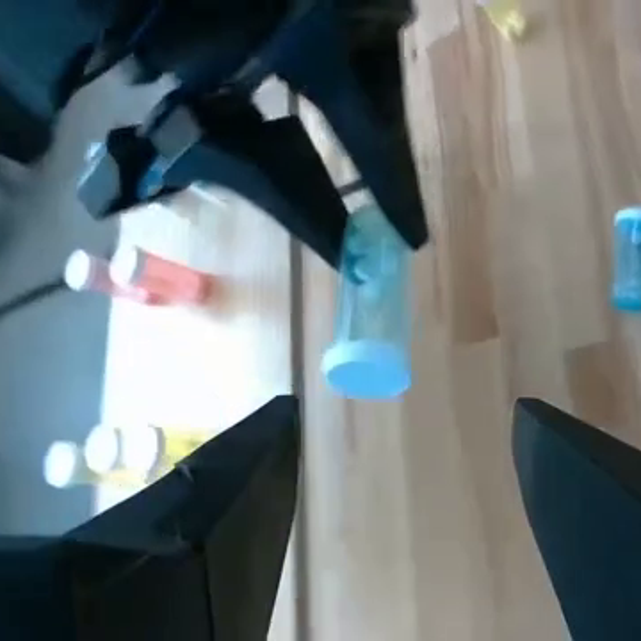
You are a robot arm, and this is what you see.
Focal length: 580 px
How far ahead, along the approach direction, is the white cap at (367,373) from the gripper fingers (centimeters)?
To be level with the white cap at (367,373), the gripper must still advance 6.5 cm.

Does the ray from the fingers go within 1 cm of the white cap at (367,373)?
no

